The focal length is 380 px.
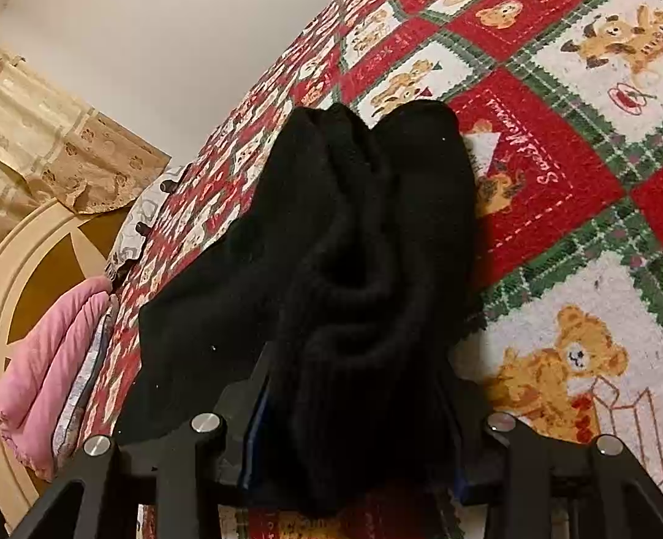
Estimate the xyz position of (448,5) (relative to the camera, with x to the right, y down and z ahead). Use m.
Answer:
(0.089, -0.205, 0.230)

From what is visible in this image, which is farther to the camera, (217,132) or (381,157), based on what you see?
(217,132)

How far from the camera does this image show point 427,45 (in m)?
0.21

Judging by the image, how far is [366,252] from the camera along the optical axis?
96 millimetres

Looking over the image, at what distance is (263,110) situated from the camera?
0.69 m

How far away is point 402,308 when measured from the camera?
3.56 inches

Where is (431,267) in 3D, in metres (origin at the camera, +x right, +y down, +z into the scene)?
(0.027, -0.001, 0.100)

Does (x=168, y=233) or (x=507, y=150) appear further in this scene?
(x=168, y=233)

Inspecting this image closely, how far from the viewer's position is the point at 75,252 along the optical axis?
4.265 feet

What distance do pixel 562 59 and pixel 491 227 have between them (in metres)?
0.08

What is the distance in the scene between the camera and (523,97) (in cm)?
12.6

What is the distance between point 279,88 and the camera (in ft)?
2.35

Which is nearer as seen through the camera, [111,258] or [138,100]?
[111,258]

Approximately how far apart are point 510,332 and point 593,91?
91mm

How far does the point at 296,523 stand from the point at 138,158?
2068 millimetres

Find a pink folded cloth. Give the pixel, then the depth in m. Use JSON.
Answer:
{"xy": [53, 371], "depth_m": 0.721}

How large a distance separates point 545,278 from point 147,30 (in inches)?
102.84

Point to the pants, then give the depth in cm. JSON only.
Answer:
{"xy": [347, 230], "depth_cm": 9.7}

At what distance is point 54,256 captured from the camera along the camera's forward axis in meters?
1.21
